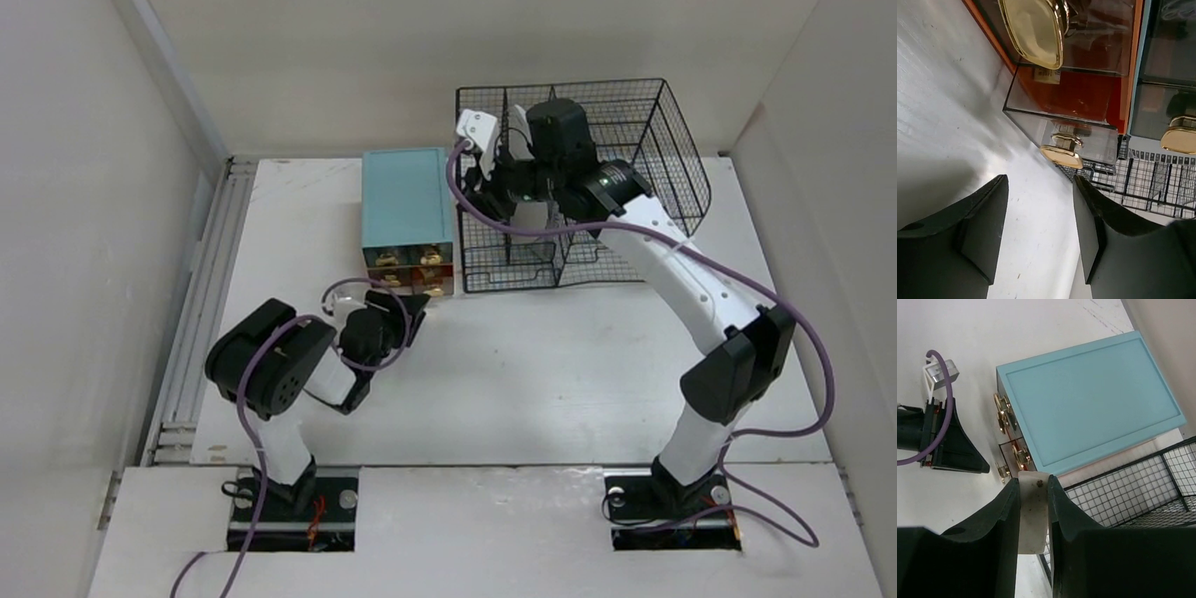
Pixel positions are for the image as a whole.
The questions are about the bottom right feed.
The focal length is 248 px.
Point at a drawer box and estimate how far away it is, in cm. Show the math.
Location: (1089, 398)
Edges: (1069, 348), (1111, 454)
Apparent size = √((1111 − 1069)² + (454 − 348)²) = 114 px
Physical size ≈ 16.1 cm
Depth = focal length × physical size / apparent size = 248 × 16.1 / 114 = 35.0 cm
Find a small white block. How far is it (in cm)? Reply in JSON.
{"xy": [1032, 515], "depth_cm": 12.6}
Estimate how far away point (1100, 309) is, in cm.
56.2
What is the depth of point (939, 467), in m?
0.34
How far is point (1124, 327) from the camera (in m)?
0.56
